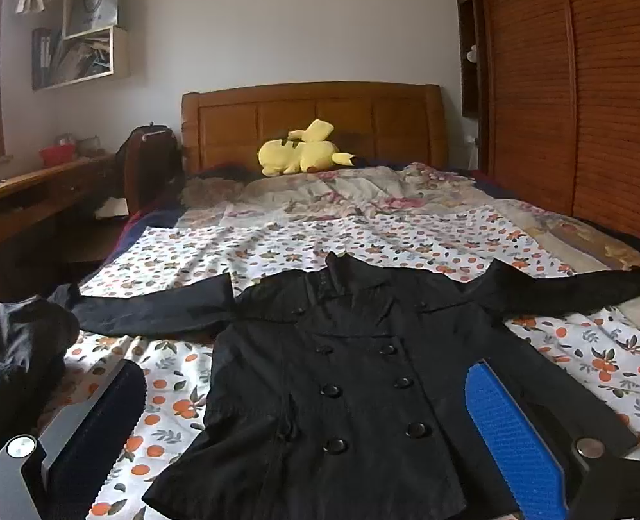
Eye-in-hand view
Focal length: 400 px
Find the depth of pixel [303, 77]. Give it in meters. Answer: 2.06
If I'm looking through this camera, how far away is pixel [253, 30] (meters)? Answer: 1.94
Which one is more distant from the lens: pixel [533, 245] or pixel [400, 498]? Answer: pixel [533, 245]
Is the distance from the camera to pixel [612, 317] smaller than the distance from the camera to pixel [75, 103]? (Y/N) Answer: Y.
